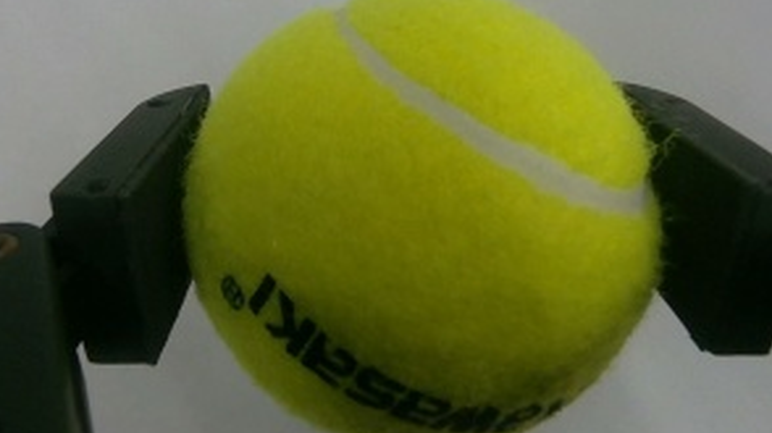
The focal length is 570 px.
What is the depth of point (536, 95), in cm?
6.9
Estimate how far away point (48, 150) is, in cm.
17.7
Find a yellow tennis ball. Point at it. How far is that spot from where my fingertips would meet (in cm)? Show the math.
Where the fingertips would meet: pixel (411, 166), depth ~ 11.2 cm
Yellow tennis ball: pixel (424, 232), depth ~ 6.4 cm
Forward = object depth - fingertip depth = 6.4 - 11.2 = -4.8 cm
Right of the fingertips ~ -0.2 cm
Down from the fingertips ~ 0.5 cm
Total distance = sqrt(forward**2 + right**2 + down**2) = sqrt((-4.8)**2 + (-0.2)**2 + 0.5**2) = 4.8 cm
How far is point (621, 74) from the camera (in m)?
0.163
